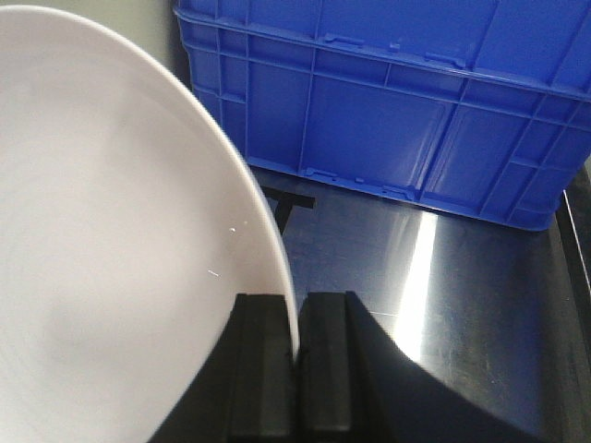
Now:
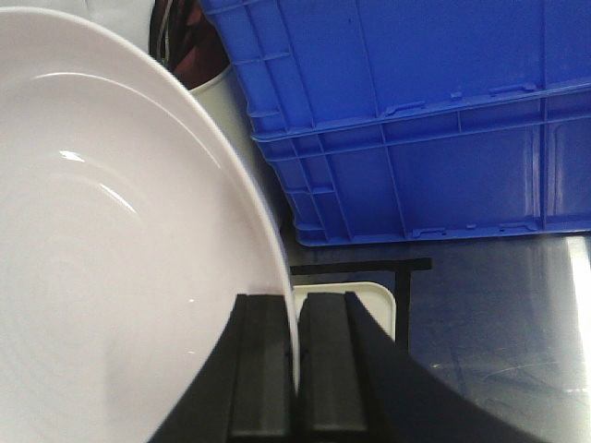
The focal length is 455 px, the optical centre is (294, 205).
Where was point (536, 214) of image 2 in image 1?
[418, 186]
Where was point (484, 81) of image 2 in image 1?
[424, 43]
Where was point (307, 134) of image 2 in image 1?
[236, 30]
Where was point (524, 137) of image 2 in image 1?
[437, 110]
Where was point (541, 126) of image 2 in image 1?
[454, 106]
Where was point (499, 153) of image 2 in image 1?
[409, 119]
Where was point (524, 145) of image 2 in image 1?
[433, 118]
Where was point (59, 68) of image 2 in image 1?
out of view
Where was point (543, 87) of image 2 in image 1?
[471, 68]
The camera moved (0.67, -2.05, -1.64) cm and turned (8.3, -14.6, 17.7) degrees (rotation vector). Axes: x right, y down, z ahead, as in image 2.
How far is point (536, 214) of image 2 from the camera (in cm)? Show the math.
Match in image 1: (418, 186)
Lens distortion: small
Without the rotation = (418, 186) rotated by (-8.3, 14.6, -17.7) degrees = (550, 193)
Parallax in y = 193 - 214 = -21 px
Pixels from centre = 193 - 205 = -12 px
Depth = (focal length × move down - pixels from centre × move ahead) / parallax = (455 × (-2.05) - (-12) × (-1.64)) / (-21) = (-932.75 - 19.68) / (-21) = -952.43 / (-21) = 45.4 cm
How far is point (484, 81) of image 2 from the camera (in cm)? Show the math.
Match in image 1: (424, 43)
Lens distortion: small
Without the rotation = (424, 43) rotated by (-8.3, 14.6, -17.7) degrees = (499, 51)
Parallax in y = 51 - 81 = -30 px
Pixels from centre = 51 - 205 = -154 px
Depth = (focal length × move down - pixels from centre × move ahead) / parallax = (455 × (-2.05) - (-154) × (-1.64)) / (-30) = (-932.75 - 252.56) / (-30) = -1185.31 / (-30) = 39.5 cm
